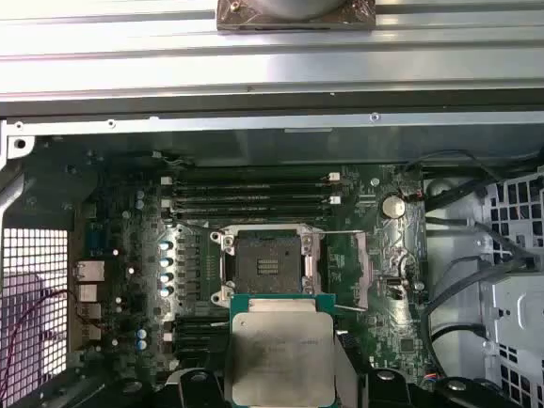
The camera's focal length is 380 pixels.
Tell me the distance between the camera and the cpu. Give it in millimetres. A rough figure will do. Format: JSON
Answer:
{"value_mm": 157}
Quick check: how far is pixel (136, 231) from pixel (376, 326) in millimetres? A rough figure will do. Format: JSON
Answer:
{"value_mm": 231}
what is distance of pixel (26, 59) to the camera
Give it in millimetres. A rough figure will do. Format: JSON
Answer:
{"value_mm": 368}
